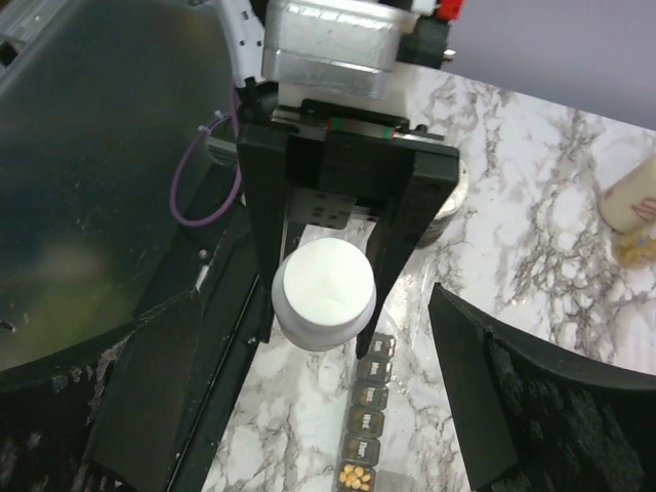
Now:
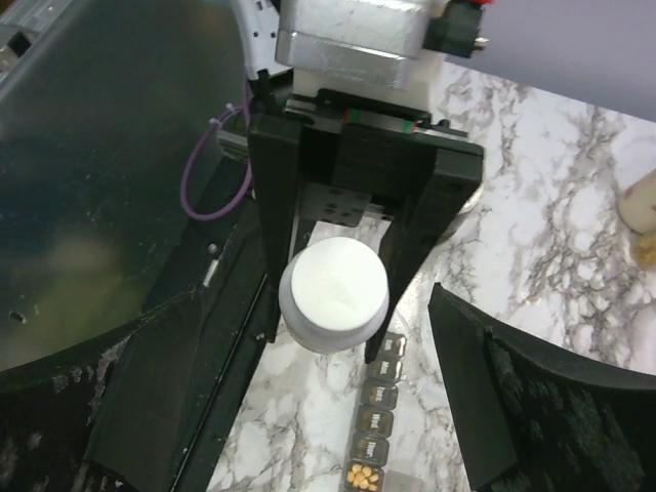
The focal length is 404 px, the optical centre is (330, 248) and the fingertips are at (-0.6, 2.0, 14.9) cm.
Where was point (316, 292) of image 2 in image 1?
[307, 290]
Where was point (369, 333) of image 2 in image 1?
[359, 328]
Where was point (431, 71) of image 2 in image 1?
[406, 81]
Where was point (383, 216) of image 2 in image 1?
[369, 218]
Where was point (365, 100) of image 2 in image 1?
[346, 109]
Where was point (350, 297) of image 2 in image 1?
[339, 294]
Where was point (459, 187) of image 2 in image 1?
[437, 187]
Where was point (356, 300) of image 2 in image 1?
[345, 297]
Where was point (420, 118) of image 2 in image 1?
[399, 124]
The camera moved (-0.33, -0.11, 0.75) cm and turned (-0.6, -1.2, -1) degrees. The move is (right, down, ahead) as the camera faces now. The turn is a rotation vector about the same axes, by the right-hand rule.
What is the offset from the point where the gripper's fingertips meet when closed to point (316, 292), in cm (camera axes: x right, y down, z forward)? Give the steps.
In image 1: (307, 290)
Lens distortion: small
With the camera's turn undone = (307, 290) rotated by (0.6, 1.2, 1) degrees = (315, 285)
Parallax in y = 285 - 292 = -7 px, too small to triangulate
Depth by eye ≈ 15.8 cm
Right of the camera = (x - centre x) · depth / focal length = (316 - 330) · 15.8 / 404 = -0.5 cm
Down from the camera = (y - centre y) · depth / focal length = (292 - 248) · 15.8 / 404 = 1.7 cm
From the fingertips = (right, down, depth) - fingertips = (-0.5, 1.7, 15.8) - (-0.6, 2.0, 14.9) = (0.1, -0.3, 0.9) cm
If I closed now, would that point be between the fingertips? maybe
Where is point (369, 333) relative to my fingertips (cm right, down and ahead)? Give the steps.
In image 1: (359, 328)
Lens distortion: small
With the camera's turn undone = (359, 328) rotated by (0.6, 1.2, 1) degrees = (366, 324)
Parallax in y = 324 - 333 = -9 px, too small to triangulate
Depth by eye ≈ 17.1 cm
Right of the camera = (x - centre x) · depth / focal length = (369 - 330) · 17.1 / 404 = 1.7 cm
Down from the camera = (y - centre y) · depth / focal length = (333 - 248) · 17.1 / 404 = 3.6 cm
From the fingertips = (right, down, depth) - fingertips = (1.7, 3.6, 17.1) - (-0.6, 2.0, 14.9) = (2.3, 1.6, 2.2) cm
If I closed now, would that point be between the fingertips? no
